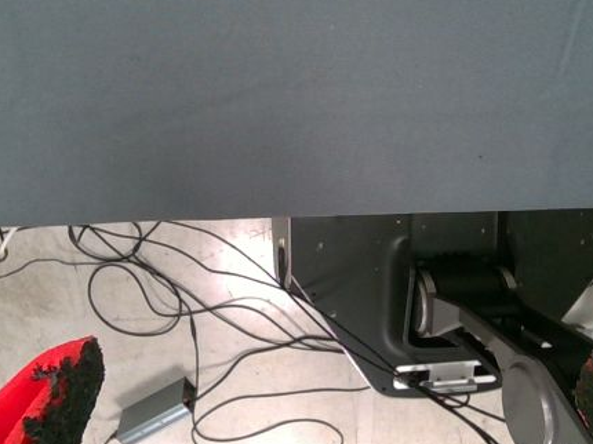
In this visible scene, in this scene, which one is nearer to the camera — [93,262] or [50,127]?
[50,127]

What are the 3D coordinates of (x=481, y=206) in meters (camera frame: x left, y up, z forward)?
(-0.103, 0.009, 0.299)

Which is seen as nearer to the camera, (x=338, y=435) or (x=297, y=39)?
(x=297, y=39)

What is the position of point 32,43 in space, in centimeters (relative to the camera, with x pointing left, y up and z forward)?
(11.8, 8.0, 24.1)

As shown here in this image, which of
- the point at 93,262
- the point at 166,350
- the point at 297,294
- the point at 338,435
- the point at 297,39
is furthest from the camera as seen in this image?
the point at 338,435

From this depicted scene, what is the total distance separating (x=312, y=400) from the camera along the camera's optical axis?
5.112 feet

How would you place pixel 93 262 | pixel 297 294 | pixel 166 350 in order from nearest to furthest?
pixel 297 294 < pixel 93 262 < pixel 166 350

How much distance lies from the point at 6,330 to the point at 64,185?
130.5cm

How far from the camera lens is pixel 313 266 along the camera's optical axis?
1.007 metres

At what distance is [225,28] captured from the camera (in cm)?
24.8

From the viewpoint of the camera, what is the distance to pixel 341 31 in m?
0.254

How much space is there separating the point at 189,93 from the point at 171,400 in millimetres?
1300

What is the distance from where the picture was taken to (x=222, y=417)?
1.555 metres

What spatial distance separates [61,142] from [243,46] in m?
0.099

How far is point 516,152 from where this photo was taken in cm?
28.8

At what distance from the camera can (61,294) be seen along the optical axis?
1341 millimetres

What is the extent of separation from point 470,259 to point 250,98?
2.793 feet

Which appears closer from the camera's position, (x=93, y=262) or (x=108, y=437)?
(x=93, y=262)

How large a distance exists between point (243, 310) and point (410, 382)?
53.6 cm

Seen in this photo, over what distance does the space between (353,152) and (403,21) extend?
0.066 m

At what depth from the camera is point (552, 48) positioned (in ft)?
0.881

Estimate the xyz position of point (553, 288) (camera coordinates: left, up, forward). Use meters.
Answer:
(-0.519, -0.135, 1.082)

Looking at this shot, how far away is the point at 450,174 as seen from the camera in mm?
290
